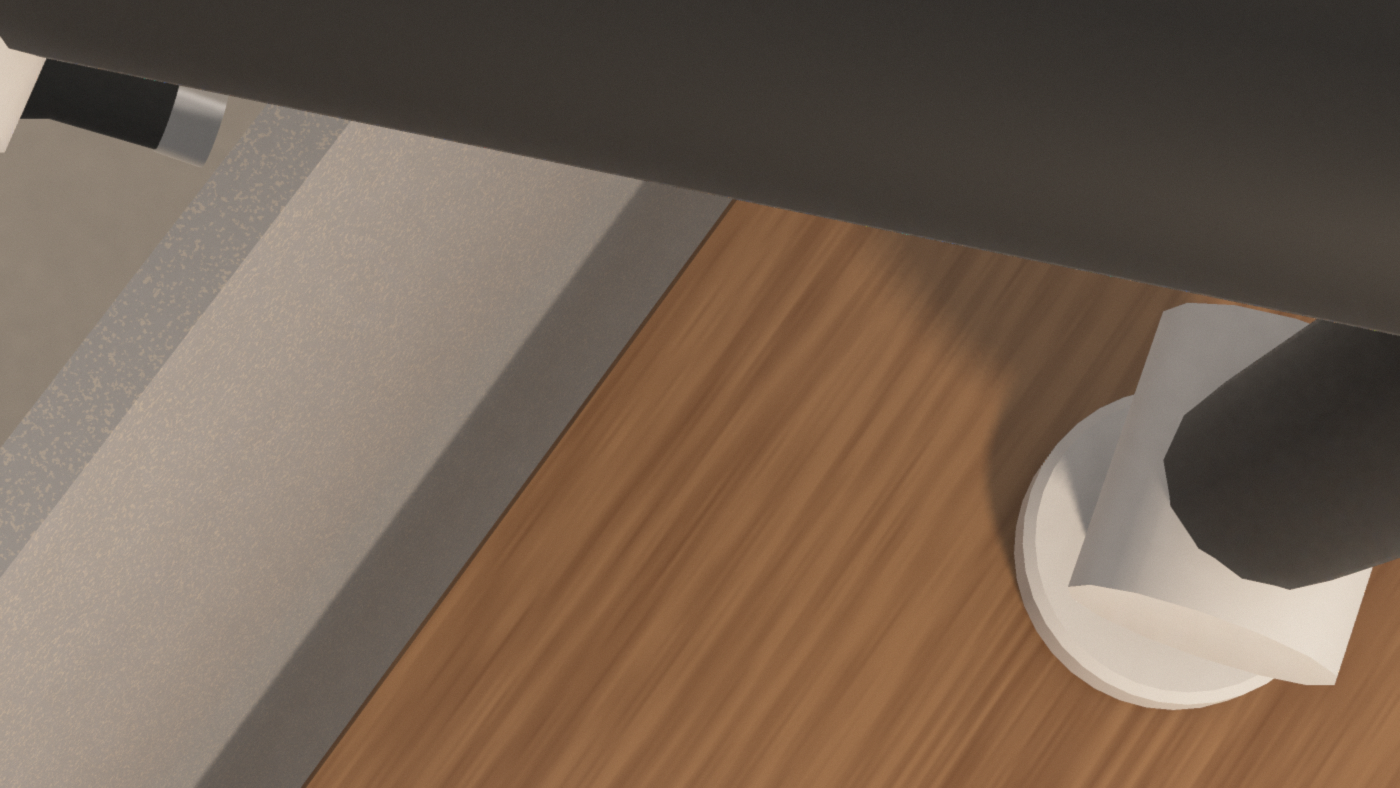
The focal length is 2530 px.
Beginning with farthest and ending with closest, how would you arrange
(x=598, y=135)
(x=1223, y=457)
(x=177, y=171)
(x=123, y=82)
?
(x=177, y=171) → (x=123, y=82) → (x=1223, y=457) → (x=598, y=135)

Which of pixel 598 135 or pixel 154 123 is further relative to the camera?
pixel 154 123

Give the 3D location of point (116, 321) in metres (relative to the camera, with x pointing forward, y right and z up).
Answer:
(0.630, -0.145, 0.018)

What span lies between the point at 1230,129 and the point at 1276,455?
22.7 centimetres

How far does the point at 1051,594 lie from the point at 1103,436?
0.06m

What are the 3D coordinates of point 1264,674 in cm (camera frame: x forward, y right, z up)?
(81.9, 18.2, -9.1)

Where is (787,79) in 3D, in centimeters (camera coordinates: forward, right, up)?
(46.7, 1.6, 5.8)

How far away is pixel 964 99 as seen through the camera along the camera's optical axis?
0.46 metres

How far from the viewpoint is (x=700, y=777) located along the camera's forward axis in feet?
3.05

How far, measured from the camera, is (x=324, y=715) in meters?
1.12

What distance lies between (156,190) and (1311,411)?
1.37 meters

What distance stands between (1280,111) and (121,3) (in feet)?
0.77

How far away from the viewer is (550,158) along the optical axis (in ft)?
1.66

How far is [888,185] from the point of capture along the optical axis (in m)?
0.47

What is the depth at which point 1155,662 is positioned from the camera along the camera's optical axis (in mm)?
901

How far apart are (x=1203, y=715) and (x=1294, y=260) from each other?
0.51 metres

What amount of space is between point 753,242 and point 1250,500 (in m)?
0.32

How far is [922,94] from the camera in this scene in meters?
0.46

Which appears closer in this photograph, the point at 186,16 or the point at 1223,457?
the point at 186,16

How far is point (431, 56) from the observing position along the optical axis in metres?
0.49

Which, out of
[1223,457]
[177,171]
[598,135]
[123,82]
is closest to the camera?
[598,135]

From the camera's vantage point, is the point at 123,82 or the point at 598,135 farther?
the point at 123,82

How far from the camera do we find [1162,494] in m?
0.77
